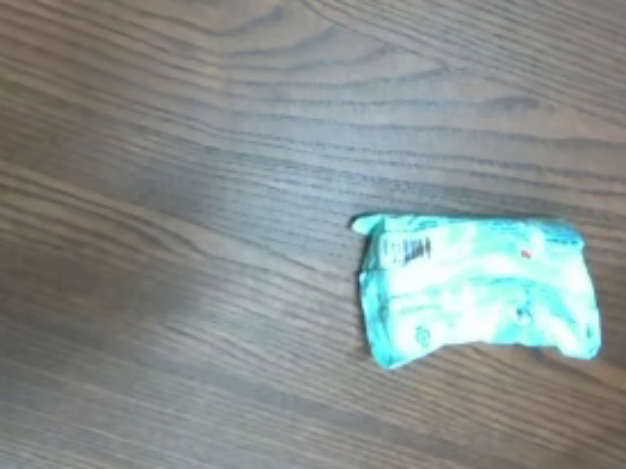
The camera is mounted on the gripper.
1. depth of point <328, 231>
399 millimeters
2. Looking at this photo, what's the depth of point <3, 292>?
366 millimeters
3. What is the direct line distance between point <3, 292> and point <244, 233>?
130 millimeters
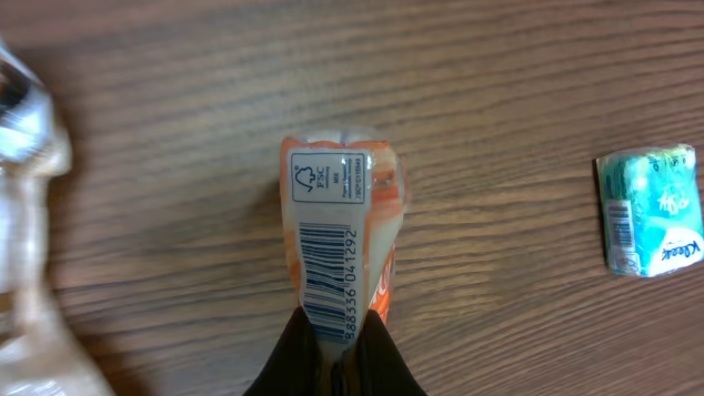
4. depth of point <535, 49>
225 millimeters
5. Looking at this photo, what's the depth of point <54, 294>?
155 millimeters
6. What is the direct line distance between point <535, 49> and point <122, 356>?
282 millimeters
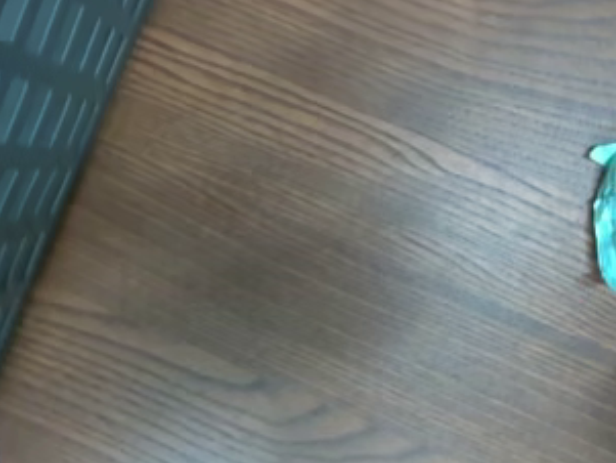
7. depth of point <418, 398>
383 millimeters
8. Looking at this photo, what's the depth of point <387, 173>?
377 millimeters
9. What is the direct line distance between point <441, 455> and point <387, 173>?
165 millimeters
